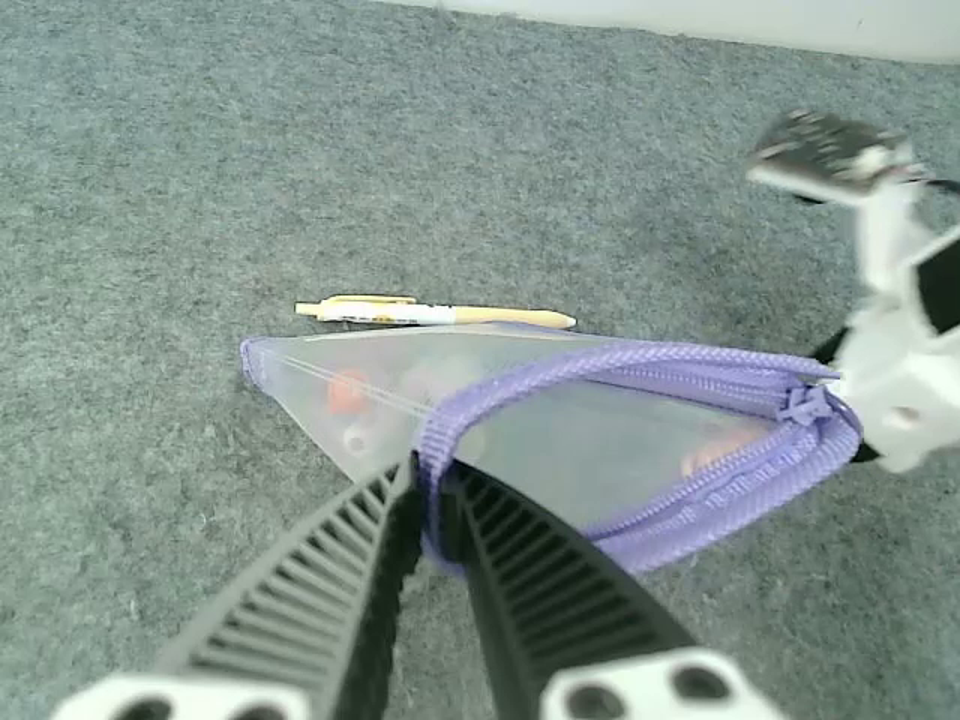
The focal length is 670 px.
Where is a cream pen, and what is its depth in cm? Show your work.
Position in the image: (437, 314)
Edge pixels: (296, 306), (572, 317)
Span in the image = √((572 − 296)² + (317 − 306)²) = 276 px
Physical span ≈ 14.4 cm
Depth = focal length × physical span / span in the image = 670 × 14.4 / 276 = 35.0 cm
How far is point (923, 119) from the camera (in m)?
0.54
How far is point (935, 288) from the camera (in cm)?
20.2
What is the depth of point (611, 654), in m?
0.08
